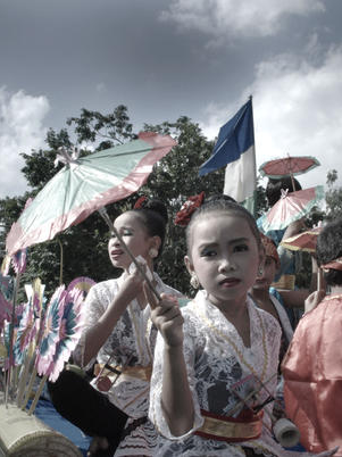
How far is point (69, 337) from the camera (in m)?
1.869
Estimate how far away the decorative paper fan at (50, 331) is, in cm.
193.6
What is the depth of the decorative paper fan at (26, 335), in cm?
221.3
